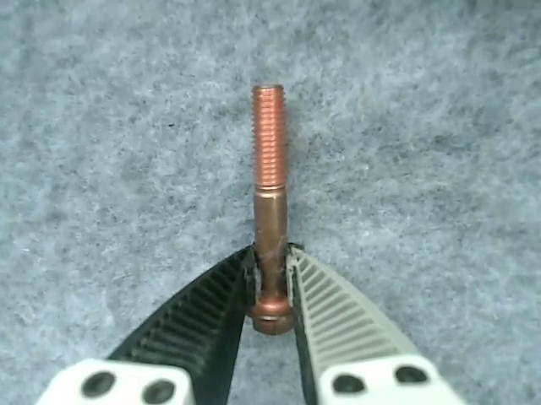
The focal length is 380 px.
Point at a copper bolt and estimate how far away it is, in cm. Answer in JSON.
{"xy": [270, 211], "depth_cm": 11.2}
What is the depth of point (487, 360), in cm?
13.0
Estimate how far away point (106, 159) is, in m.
0.13
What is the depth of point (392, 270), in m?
0.13
